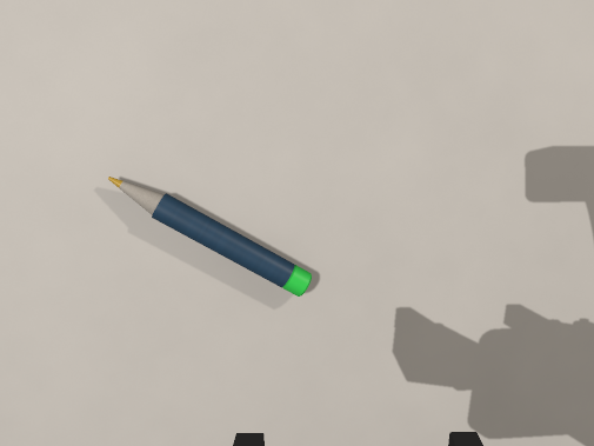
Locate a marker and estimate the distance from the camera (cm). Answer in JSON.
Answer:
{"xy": [219, 238], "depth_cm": 25.1}

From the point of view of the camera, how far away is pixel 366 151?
26.3cm

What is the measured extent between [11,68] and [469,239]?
23.9 centimetres

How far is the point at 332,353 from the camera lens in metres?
0.280

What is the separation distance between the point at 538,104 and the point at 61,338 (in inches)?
10.72

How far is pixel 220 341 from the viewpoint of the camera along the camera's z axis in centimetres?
27.4

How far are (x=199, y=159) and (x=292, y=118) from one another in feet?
0.164

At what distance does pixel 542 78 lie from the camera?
0.265 m

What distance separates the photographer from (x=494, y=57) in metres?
0.261

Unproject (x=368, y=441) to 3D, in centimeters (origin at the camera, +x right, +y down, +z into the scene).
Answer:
(4.1, 12.4, 29.1)

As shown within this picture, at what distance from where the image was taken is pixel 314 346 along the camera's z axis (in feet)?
0.915

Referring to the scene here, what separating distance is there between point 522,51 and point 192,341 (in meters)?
0.226

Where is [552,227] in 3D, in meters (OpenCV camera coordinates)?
(0.140, 0.003, 0.279)

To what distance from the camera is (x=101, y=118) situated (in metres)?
0.250

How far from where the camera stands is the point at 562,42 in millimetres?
263
